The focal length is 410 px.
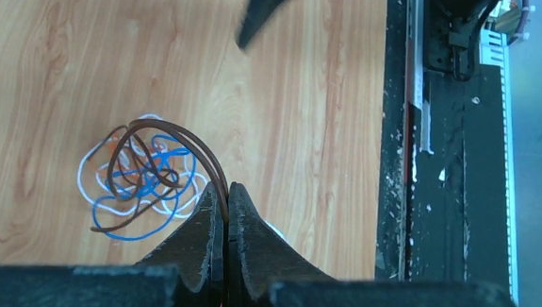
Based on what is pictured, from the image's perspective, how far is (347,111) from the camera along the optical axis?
474mm

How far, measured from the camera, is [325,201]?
44.4 centimetres

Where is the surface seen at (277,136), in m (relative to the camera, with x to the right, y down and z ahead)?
(0.006, -0.019, 0.445)

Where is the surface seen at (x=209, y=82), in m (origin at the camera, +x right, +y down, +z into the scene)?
(-0.067, -0.077, 0.437)

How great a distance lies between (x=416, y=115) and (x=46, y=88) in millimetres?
410

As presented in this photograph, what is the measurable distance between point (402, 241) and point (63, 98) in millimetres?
389

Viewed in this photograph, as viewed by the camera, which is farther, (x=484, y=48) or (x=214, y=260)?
(x=484, y=48)

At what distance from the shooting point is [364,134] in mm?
474

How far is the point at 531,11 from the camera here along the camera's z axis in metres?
0.560

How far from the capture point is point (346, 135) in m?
0.467

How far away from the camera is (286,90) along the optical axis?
0.459 m

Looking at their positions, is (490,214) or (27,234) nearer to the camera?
(27,234)

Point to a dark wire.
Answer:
(172,129)

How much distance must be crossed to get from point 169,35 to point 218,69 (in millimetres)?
65

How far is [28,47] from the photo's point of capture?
0.391 metres

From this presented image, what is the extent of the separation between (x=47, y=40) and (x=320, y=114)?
30.2 cm

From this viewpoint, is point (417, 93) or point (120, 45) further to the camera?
point (417, 93)

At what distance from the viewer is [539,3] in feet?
1.904
